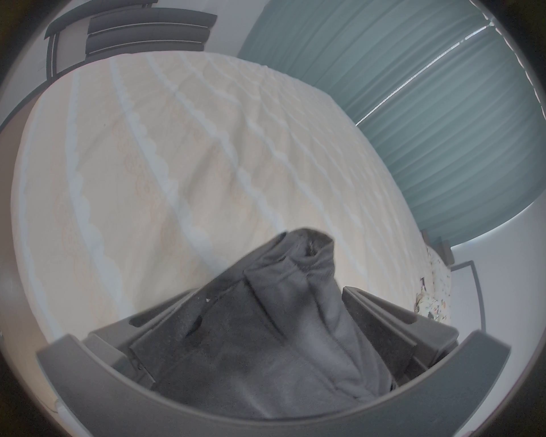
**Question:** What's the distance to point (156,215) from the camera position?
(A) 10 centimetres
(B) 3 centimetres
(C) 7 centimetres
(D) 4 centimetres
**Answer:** (A)

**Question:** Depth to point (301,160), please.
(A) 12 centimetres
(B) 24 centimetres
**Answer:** (B)

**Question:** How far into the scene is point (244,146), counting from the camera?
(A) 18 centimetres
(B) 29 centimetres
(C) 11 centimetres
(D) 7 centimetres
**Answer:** (A)

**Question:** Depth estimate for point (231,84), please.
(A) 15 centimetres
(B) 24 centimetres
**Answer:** (B)

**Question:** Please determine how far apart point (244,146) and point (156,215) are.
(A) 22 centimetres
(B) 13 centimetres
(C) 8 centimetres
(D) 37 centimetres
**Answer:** (B)

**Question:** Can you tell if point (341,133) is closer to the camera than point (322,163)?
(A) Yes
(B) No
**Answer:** (B)

